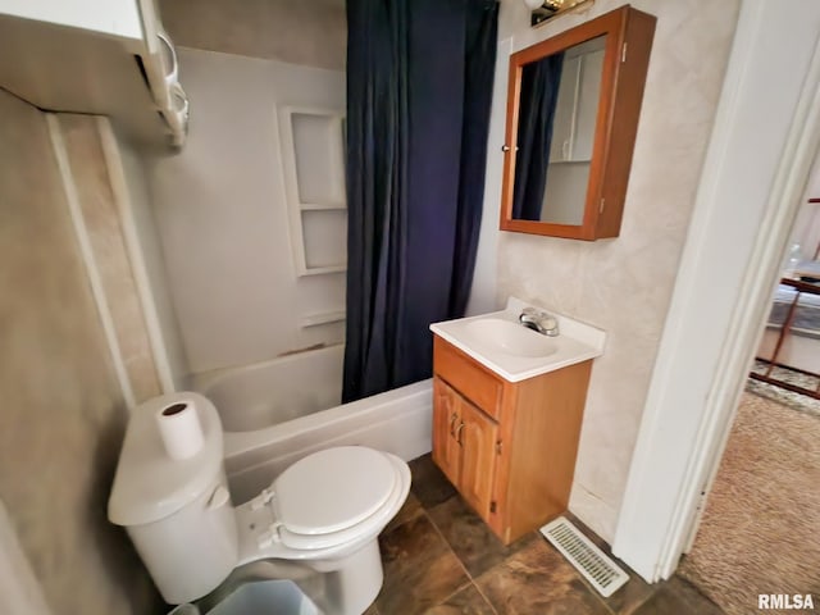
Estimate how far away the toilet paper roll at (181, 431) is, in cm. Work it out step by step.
Opposite edges: (173, 402), (190, 458)
Actual size ≈ 13.4 cm
Apparent size = sqrt((190 - 173)^2 + (458 - 402)^2) = 59 px
Focal length ≈ 340 px
Depth = focal length * actual size / apparent size = 340 * 13.4 / 59 = 77.2 cm
